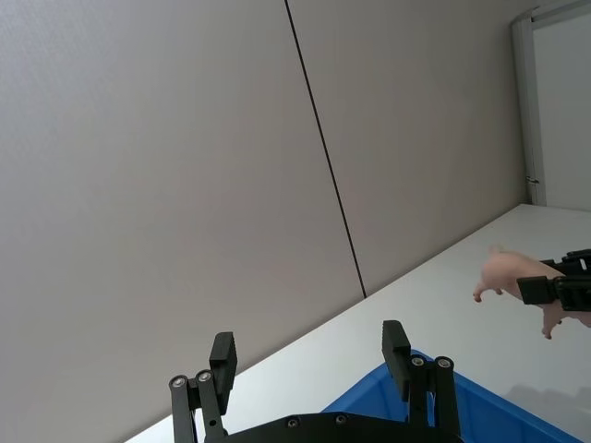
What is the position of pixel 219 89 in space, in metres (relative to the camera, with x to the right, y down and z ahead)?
(-0.099, -0.161, 0.462)

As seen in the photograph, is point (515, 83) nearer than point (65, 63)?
No

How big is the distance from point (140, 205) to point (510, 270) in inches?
15.47

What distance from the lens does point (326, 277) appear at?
586mm

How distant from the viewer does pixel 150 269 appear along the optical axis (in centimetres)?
45.9

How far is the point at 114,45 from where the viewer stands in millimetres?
402

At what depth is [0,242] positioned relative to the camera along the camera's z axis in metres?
0.383

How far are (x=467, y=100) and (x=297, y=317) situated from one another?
494mm

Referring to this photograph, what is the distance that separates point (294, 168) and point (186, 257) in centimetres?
19.5

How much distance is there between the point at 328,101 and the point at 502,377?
0.414 m

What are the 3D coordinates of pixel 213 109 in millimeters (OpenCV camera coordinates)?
(-106, -136, 463)

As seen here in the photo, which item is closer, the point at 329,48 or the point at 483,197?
the point at 329,48

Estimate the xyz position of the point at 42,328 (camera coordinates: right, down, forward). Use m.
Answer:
(-0.293, 0.128, 0.413)

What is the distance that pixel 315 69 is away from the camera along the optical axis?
1.699 feet

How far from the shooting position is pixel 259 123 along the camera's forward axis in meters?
0.493

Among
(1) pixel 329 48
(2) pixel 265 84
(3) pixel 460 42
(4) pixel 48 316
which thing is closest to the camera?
(4) pixel 48 316

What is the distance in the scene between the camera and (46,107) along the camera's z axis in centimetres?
38.3

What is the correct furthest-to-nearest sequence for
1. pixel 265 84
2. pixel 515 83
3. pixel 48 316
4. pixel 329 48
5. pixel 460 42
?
pixel 515 83
pixel 460 42
pixel 329 48
pixel 265 84
pixel 48 316

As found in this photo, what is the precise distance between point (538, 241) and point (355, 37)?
18.21 inches

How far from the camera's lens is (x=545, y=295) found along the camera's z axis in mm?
232

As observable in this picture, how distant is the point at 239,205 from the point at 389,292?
0.286 m

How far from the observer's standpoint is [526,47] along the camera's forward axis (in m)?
0.659
